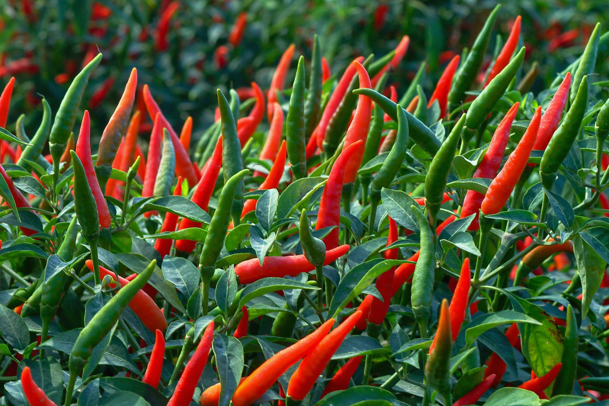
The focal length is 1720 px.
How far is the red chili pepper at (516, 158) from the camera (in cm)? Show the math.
Edges: (541, 107), (482, 212)
Real size ≈ 6.7 cm
Size in pixels = √((541 − 482)² + (212 − 107)²) = 120 px
Depth = focal length × real size / size in pixels = 1720 × 6.7 / 120 = 96.0 cm
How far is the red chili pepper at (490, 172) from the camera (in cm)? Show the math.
Edges: (514, 103), (470, 230)
Real size ≈ 7.7 cm
Size in pixels = √((514 − 470)² + (230 − 103)²) = 134 px
Depth = focal length × real size / size in pixels = 1720 × 7.7 / 134 = 98.8 cm
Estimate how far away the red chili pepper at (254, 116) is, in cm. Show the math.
Edges: (261, 90), (241, 146)
Real size ≈ 4.3 cm
Size in pixels = √((261 − 241)² + (146 − 90)²) = 59 px
Depth = focal length × real size / size in pixels = 1720 × 4.3 / 59 = 125.4 cm
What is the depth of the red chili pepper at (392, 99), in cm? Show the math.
Edges: (393, 85), (386, 121)
Real size ≈ 2.5 cm
Size in pixels = √((393 − 386)² + (121 − 85)²) = 37 px
Depth = focal length × real size / size in pixels = 1720 × 2.5 / 37 = 116.2 cm
